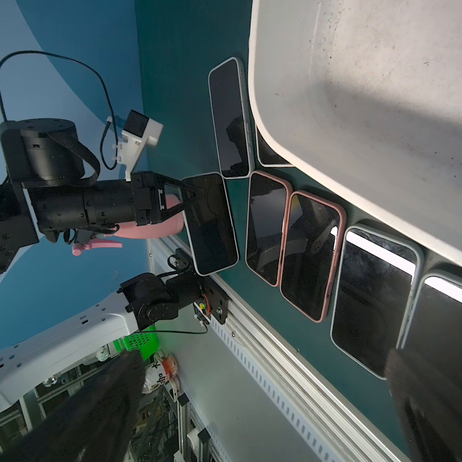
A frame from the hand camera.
For alignment with the pink-cased phone seen at <335, 207>, the direction of travel is right.
The approach-axis offset between the TCP and the pink-cased phone seen at <335, 207> is 0.19 m.
